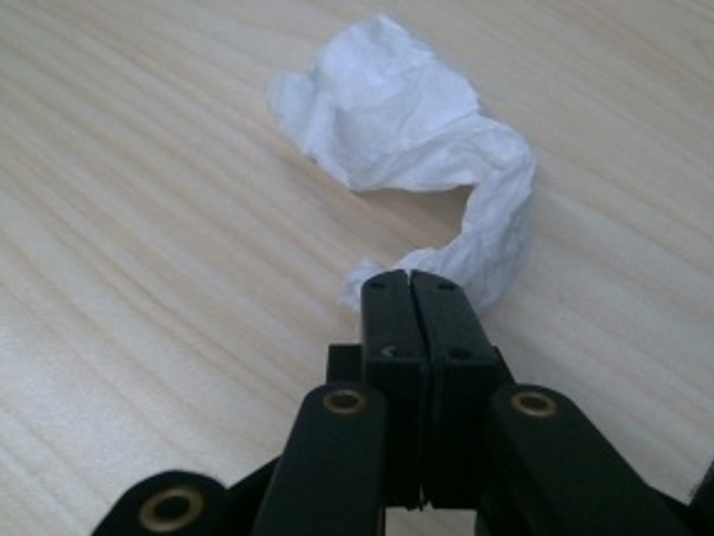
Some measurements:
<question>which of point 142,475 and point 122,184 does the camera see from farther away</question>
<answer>Point 122,184.</answer>
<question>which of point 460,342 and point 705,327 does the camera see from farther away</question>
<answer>Point 705,327.</answer>
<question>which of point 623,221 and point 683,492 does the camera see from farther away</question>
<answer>Point 623,221.</answer>
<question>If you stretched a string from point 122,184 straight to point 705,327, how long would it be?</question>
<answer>6.3 in.</answer>
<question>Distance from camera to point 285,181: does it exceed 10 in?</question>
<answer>No.</answer>
